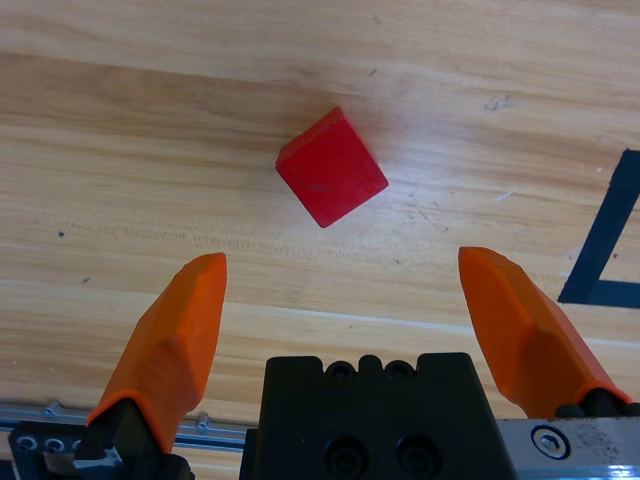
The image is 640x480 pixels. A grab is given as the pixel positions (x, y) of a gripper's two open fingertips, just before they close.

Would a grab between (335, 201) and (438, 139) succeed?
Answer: No

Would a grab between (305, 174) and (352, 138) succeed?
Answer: No

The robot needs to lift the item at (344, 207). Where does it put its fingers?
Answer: [[285, 194], [381, 125]]

